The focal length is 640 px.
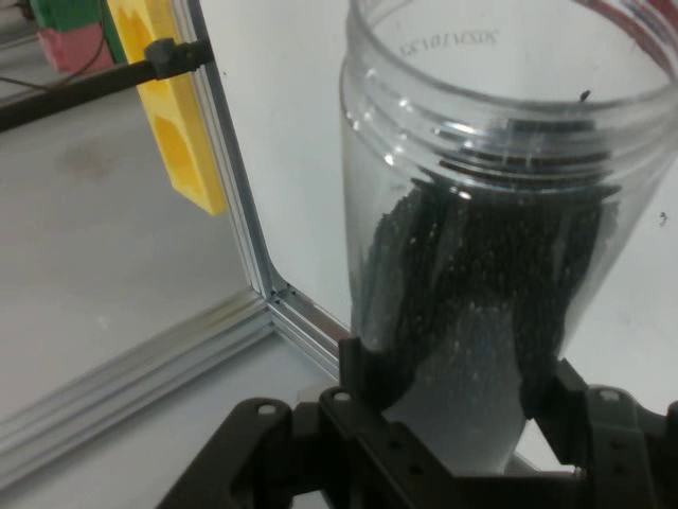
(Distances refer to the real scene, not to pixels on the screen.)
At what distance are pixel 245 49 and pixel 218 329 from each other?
477mm

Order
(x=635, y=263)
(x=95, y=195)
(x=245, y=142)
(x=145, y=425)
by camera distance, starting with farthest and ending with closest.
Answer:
(x=95, y=195) → (x=145, y=425) → (x=245, y=142) → (x=635, y=263)

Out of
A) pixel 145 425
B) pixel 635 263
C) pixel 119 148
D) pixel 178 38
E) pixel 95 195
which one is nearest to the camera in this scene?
pixel 635 263

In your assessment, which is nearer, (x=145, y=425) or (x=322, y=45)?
(x=322, y=45)

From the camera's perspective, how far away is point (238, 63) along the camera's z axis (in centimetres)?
60.1

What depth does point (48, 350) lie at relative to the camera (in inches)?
41.08

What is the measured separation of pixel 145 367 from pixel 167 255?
374 millimetres

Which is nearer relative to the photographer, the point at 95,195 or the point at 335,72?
the point at 335,72

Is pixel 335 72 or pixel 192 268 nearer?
pixel 335 72

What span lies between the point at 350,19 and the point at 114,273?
92.0 cm

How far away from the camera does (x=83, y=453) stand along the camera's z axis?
848mm

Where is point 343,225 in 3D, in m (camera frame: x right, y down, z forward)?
(0.004, -0.026, 0.575)

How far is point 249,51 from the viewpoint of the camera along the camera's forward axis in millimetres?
573

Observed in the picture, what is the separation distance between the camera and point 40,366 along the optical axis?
1014 millimetres

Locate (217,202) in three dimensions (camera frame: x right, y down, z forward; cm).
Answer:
(-17.3, -7.4, 91.4)

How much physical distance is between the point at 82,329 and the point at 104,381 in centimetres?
23.3

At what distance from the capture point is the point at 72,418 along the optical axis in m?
0.84

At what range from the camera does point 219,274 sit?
1154 mm

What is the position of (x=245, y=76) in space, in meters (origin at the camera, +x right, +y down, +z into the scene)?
(-0.088, -0.166, 0.601)

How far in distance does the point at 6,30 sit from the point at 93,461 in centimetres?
268.8

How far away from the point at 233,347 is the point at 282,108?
482 mm

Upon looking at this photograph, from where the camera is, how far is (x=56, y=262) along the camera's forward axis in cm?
125.4

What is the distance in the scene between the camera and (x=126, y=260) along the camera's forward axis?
4.043 ft
